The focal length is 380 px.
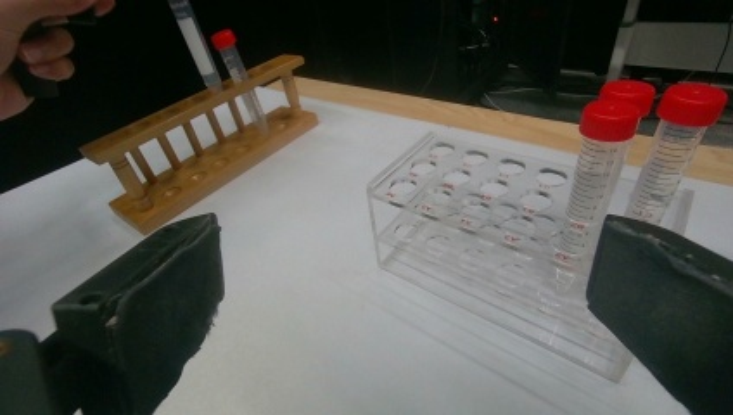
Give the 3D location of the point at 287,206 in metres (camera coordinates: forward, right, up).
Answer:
(0.352, -0.073, 0.000)

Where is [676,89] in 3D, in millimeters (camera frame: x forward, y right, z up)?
(161, 135, 51)

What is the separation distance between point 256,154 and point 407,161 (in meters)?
0.227

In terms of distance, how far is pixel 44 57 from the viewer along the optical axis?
0.922 feet

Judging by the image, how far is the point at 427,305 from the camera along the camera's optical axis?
0.802ft

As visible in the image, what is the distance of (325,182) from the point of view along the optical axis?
1.227 feet

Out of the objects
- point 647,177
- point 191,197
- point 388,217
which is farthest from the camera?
point 191,197

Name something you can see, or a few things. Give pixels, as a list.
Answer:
- clear plastic rack (484,225)

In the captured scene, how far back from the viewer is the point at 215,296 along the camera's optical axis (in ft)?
0.264

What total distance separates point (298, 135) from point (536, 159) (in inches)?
11.78

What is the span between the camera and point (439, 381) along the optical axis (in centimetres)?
20.4

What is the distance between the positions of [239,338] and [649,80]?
2113 mm

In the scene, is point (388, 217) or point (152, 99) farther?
point (152, 99)

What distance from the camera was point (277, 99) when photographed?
57.1 cm

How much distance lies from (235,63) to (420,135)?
20.8 centimetres

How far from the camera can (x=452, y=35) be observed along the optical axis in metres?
1.487

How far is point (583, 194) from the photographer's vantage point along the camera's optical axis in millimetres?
179

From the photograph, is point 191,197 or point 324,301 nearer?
point 324,301
